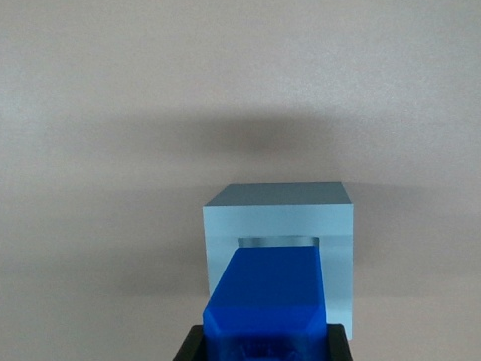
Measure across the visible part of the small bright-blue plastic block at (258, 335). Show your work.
Actual span: about 4.5 cm
Edges: (205, 337), (327, 333)
Apparent span = sqrt((327 - 205)^2 + (337 - 333)^2) = 122 px
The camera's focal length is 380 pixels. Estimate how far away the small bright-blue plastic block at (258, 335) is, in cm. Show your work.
Depth = focal length * actual span / apparent span = 380 * 4.5 / 122 = 14.0 cm
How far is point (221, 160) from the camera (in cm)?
30.6
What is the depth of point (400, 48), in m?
0.285
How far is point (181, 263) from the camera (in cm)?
32.6
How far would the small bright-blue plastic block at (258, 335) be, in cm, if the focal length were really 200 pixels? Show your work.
Depth = focal length * actual span / apparent span = 200 * 4.5 / 122 = 7.4 cm
